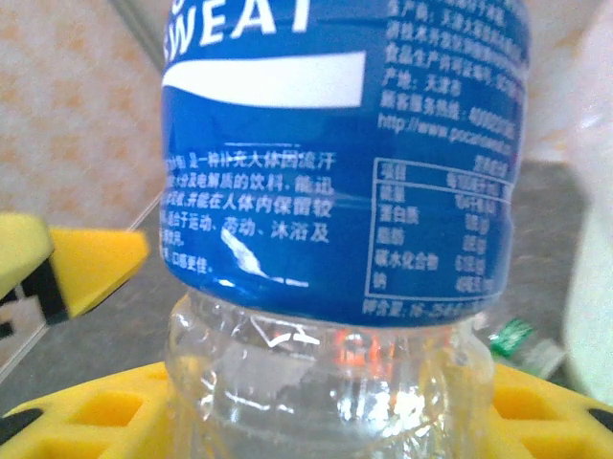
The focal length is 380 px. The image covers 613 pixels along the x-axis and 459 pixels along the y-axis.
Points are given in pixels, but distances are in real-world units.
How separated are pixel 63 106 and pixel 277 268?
76.5cm

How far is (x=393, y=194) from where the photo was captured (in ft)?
0.206

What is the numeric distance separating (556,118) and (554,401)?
0.483 m

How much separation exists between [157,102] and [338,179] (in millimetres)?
838

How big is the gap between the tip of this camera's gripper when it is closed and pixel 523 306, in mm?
375

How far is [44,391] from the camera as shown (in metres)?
0.544

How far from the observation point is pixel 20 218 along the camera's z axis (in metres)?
0.127

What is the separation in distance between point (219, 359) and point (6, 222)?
0.104m

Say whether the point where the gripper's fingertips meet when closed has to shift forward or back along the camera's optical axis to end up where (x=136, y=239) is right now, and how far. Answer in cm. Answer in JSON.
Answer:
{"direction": "forward", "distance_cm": 13.6}

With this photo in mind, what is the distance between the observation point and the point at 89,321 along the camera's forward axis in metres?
0.600

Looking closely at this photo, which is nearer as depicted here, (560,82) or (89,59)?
(560,82)

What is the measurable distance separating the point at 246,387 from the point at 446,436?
0.036m

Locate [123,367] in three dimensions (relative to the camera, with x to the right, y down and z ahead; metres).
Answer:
(-0.262, 0.198, 0.520)

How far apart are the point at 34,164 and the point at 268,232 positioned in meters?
0.754

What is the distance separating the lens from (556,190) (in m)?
0.460

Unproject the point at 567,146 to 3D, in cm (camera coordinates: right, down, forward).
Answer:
(32.2, -10.0, 46.4)

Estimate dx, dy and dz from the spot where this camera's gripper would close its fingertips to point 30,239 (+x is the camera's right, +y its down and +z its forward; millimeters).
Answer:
(-96, -31, 33)

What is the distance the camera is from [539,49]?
1.299 ft

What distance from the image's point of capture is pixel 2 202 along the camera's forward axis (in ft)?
2.027

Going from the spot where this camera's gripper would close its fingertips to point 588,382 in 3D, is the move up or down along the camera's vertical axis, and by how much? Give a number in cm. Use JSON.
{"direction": "down", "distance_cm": 8.5}

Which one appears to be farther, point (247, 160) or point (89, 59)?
point (89, 59)

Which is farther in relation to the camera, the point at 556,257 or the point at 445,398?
the point at 556,257

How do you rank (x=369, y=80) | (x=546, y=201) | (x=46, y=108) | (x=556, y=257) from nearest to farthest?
(x=369, y=80) → (x=556, y=257) → (x=546, y=201) → (x=46, y=108)

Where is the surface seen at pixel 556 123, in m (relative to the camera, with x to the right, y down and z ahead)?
(0.299, -0.125, 0.450)

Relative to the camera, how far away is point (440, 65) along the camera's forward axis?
2.50 inches

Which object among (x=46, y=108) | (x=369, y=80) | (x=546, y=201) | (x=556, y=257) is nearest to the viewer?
(x=369, y=80)

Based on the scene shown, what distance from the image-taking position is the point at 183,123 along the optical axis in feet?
0.232
